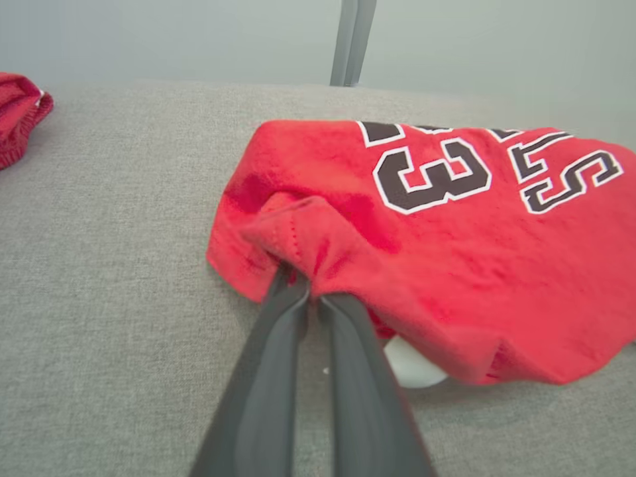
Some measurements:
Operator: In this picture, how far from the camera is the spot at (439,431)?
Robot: 159 mm
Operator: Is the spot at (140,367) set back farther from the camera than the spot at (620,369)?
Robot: no
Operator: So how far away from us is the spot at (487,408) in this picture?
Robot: 168 mm
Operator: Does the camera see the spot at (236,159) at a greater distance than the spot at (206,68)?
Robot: no
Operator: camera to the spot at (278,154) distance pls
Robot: 177 mm
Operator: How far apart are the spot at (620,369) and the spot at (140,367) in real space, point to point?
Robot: 267 mm
